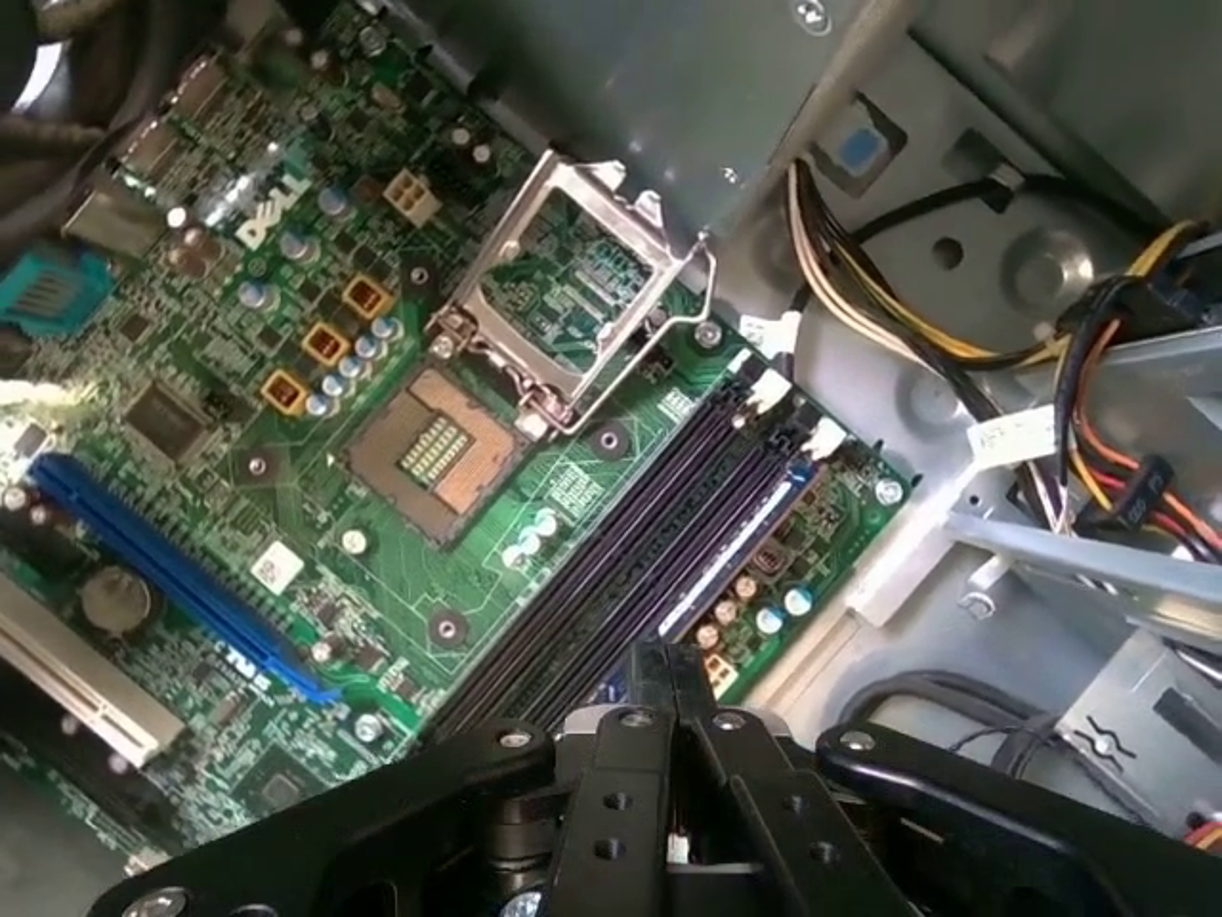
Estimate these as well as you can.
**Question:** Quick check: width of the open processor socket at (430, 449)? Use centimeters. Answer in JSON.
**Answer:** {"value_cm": 4.0}

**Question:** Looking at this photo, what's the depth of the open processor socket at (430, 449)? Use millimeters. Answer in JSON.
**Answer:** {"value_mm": 225}

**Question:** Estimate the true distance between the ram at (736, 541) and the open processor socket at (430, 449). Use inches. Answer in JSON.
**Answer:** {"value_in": 3.7}

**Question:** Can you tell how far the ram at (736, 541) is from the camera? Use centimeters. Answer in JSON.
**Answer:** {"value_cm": 21.6}

